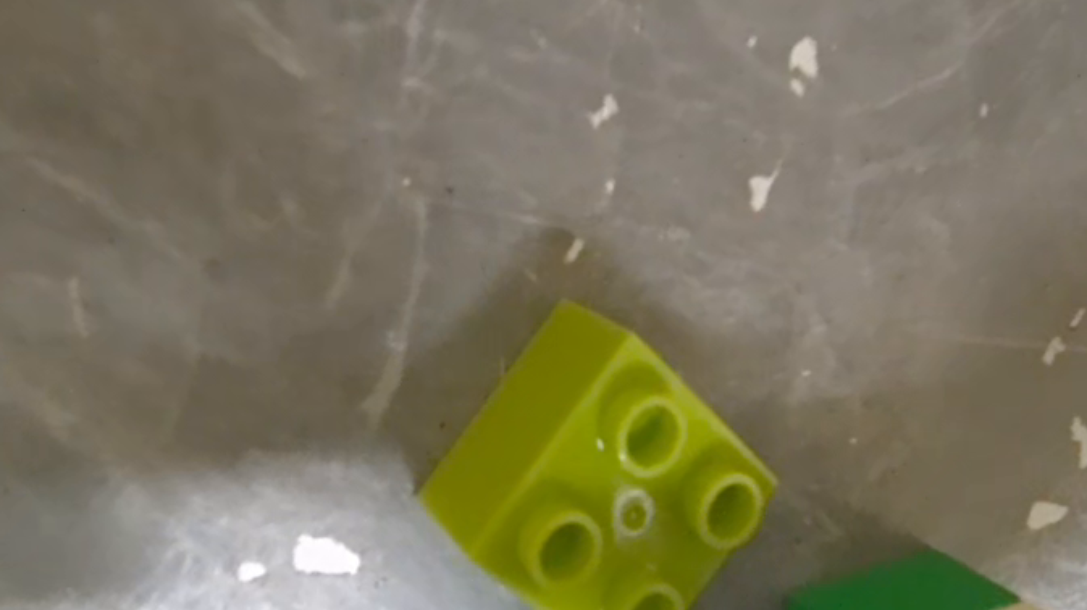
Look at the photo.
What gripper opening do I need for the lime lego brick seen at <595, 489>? about 3.6 cm
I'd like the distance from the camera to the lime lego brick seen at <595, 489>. about 12.9 cm
